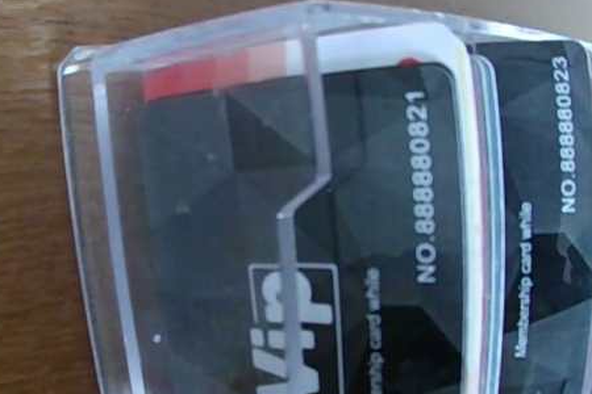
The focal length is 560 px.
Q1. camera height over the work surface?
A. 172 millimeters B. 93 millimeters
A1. B.

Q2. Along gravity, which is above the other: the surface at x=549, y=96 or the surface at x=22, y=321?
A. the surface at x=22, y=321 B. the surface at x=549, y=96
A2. B.

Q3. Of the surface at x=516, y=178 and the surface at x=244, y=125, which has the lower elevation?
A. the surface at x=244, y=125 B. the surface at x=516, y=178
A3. A.

